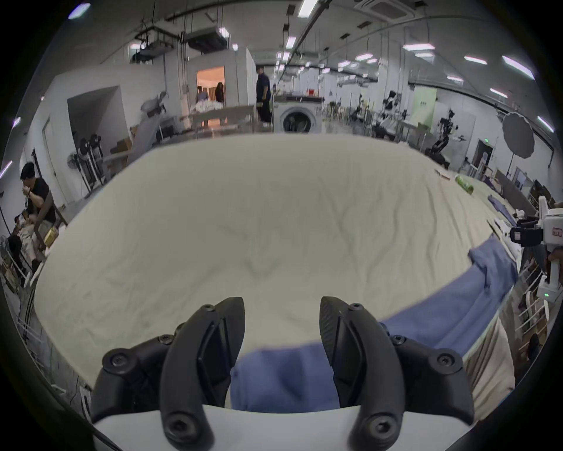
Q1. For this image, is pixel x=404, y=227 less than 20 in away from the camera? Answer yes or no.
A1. Yes.

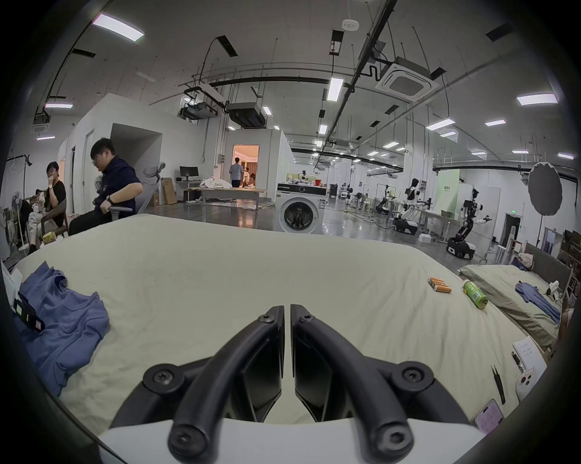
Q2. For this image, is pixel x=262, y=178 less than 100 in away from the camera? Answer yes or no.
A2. No.

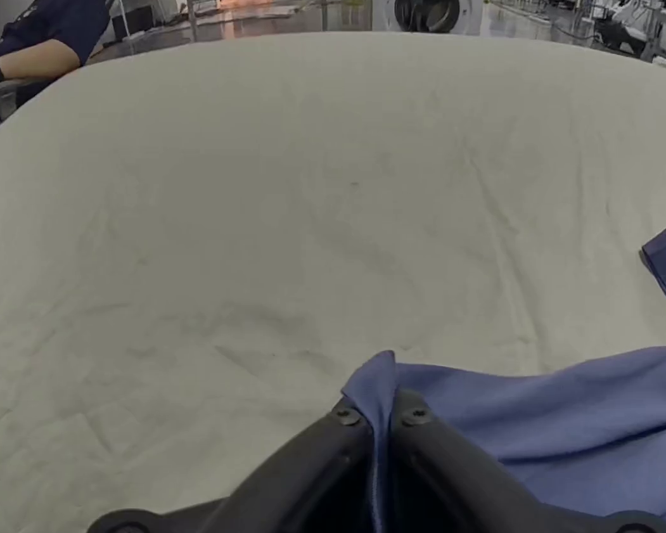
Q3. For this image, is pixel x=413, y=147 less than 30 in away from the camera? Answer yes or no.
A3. Yes.

